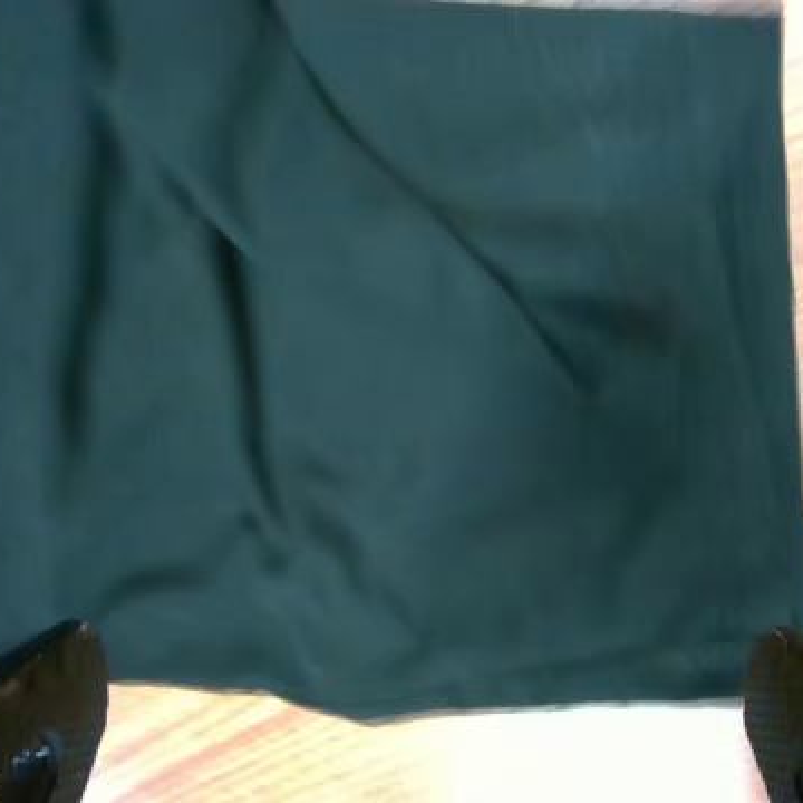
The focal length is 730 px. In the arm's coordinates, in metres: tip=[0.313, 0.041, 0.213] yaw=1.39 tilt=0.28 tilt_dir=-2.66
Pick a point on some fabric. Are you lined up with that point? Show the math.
Fabric: pixel (255, 304)
Where the gripper would land: (518, 373)
Error right in the picture ≈ -0.118 m
Error up in the picture ≈ 0.027 m
Picture right, in the arm's axes = (cos(yaw), sin(yaw)) = (cos(1.39), sin(1.39)) = (0.180, 0.984)
Picture up, in the arm's axes = (-sin(yaw), cos(yaw)) = (-0.984, 0.180)
Move = error right × picture right + error up × picture up = -0.118 × (0.180, 0.984) + 0.027 × (-0.984, 0.180) = (-0.048, -0.111) m
Goal = tip + move = (0.313, 0.041) + (-0.048, -0.111) = (0.265, -0.070) m
Distance to move = √((-0.048)² + (-0.111)²) = 0.121 m
Lined up (within 0.02 m)? 0.121 ≥ 0.02, so no
